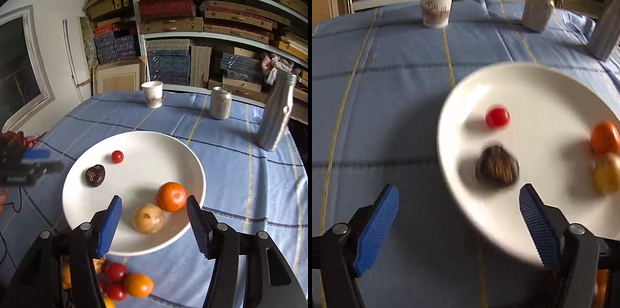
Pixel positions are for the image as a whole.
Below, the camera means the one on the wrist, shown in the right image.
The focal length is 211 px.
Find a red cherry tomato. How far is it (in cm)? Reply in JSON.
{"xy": [497, 116], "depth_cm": 22.7}
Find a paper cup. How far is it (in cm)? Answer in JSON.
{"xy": [436, 5], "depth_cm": 34.7}
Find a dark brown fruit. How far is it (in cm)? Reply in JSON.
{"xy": [497, 170], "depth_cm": 18.9}
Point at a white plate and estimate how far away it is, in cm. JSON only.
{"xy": [533, 84], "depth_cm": 28.3}
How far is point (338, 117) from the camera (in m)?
0.249
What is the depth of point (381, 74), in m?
0.301
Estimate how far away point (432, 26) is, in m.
0.390
